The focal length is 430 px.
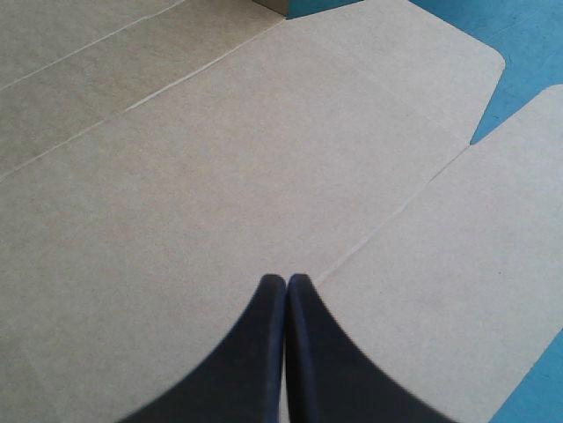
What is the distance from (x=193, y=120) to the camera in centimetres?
30.8

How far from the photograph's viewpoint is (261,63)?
34.2 centimetres

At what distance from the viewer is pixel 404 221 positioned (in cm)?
25.9

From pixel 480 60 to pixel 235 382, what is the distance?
0.338 metres

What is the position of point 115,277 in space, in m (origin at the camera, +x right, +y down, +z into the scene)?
(-0.092, 0.048, 0.243)

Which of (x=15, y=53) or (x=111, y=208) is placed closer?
(x=111, y=208)

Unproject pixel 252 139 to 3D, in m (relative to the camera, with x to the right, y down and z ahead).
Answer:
(-0.019, -0.035, 0.297)

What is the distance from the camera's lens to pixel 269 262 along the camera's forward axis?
0.246m

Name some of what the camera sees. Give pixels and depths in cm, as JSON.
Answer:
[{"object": "box", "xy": [176, 176], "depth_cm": 28.1}]

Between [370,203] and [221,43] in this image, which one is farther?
[221,43]

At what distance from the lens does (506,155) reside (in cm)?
28.5

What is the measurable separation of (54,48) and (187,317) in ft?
0.851

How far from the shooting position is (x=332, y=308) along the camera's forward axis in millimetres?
230

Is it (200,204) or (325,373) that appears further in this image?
(200,204)

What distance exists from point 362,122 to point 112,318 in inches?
7.86

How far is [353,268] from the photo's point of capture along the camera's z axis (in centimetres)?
24.3

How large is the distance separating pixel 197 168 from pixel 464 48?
0.230 metres

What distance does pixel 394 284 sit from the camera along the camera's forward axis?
0.779ft
